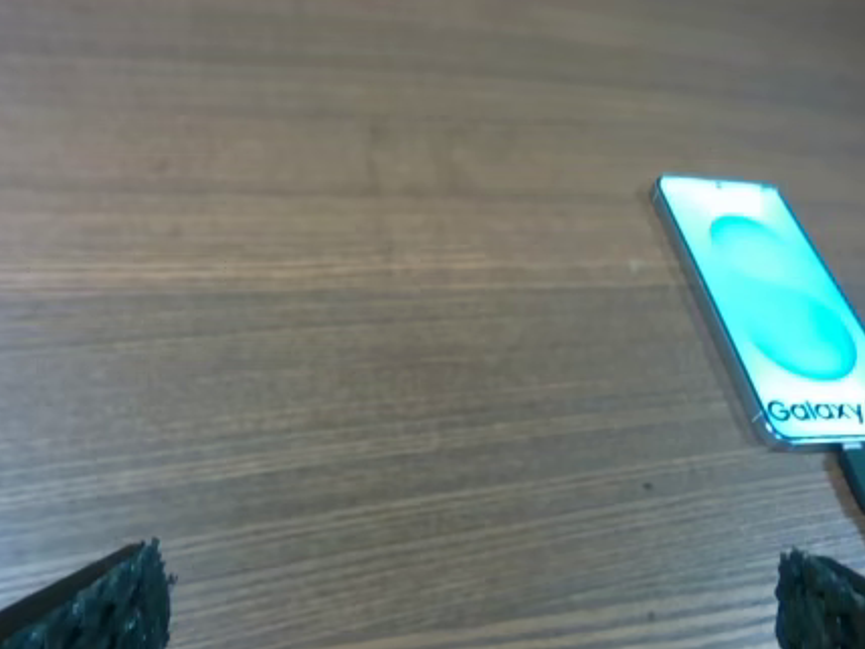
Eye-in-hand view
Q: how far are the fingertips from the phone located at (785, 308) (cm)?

22.2cm away.

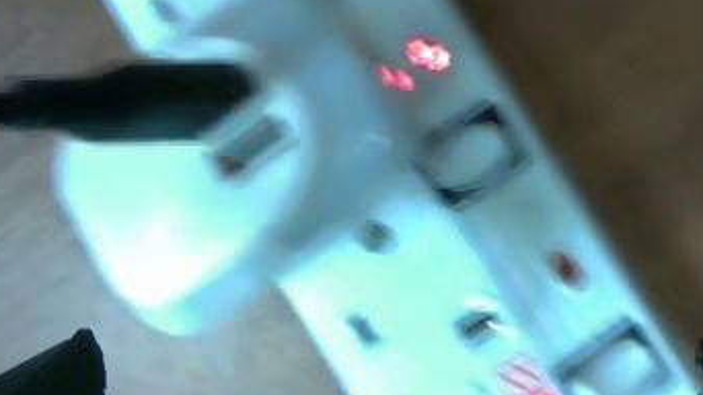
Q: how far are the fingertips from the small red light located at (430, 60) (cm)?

6.9cm away.

